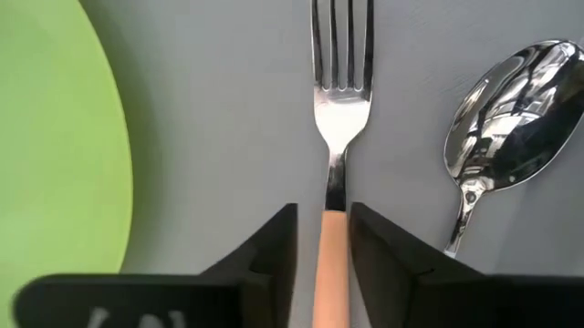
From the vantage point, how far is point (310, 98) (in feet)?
0.448

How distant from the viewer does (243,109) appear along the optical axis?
14.8 cm

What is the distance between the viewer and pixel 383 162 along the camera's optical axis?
0.133 metres

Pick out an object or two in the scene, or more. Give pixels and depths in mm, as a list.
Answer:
- spoon [511,100]: 106 mm
- fork [340,100]: 130 mm

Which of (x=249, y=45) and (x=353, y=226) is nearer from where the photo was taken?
(x=353, y=226)

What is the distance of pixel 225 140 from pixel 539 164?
135mm

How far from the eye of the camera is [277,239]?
0.245ft

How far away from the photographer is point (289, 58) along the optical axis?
0.136m

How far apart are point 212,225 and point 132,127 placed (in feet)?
0.239

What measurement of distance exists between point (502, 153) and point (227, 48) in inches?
4.99

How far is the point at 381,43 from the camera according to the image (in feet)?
0.404

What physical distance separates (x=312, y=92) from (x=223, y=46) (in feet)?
0.166

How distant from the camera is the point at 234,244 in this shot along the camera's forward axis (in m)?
0.166

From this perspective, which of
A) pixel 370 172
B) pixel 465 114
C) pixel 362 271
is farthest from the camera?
pixel 370 172

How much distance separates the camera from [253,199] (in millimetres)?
156

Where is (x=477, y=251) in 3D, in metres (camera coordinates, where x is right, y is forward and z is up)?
(0.081, 0.129, -0.038)

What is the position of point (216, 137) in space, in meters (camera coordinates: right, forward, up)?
(-0.040, 0.155, 0.015)

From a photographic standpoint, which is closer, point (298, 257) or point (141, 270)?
point (298, 257)
